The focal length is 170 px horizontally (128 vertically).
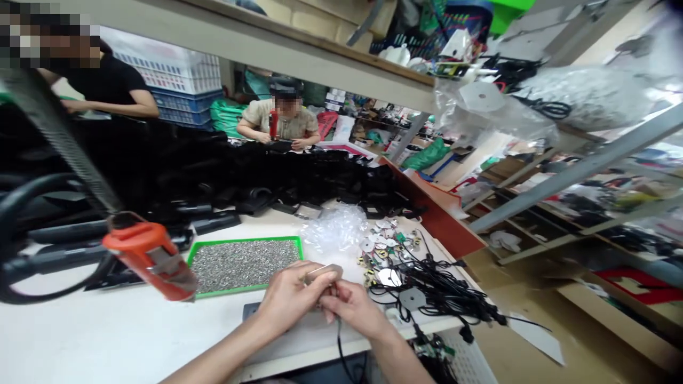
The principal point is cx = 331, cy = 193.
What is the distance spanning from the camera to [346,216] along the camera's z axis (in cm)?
52.8

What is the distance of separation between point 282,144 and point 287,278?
3.673ft

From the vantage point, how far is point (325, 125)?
11.446 ft

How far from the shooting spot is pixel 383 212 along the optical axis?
0.714 meters

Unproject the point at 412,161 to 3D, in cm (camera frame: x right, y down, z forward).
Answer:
(163.6, -87.0, 344.1)

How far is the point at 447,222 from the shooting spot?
66.9cm

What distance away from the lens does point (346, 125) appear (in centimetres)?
367.2

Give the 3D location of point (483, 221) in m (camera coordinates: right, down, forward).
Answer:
(0.508, 0.122, 0.567)

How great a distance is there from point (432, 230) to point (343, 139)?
3.424 meters

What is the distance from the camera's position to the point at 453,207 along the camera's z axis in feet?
2.863

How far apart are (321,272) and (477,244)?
603 millimetres

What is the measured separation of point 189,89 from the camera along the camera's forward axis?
1253 millimetres

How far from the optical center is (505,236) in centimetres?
195.6

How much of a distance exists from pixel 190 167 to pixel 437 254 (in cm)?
92.2

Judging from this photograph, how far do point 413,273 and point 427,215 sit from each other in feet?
1.192

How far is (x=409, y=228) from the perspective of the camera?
0.690 m

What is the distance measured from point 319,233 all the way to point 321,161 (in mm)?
491

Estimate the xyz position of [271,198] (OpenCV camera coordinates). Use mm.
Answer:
(-205, 21, 576)
